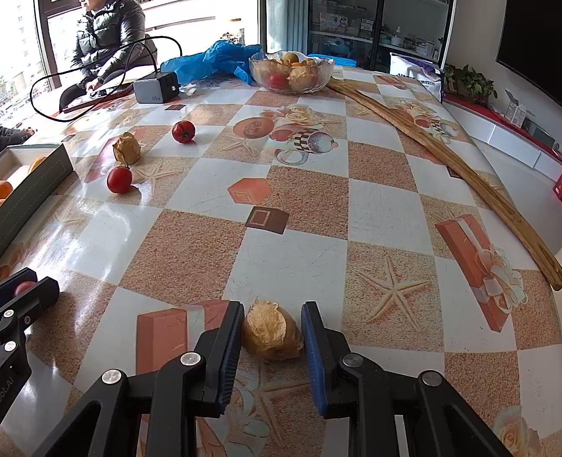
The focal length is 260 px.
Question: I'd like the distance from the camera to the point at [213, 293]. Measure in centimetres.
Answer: 13.1

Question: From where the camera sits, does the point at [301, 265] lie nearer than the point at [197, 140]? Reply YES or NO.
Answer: YES.

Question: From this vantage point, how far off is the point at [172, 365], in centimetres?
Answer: 6.7

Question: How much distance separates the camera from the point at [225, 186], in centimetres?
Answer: 19.2

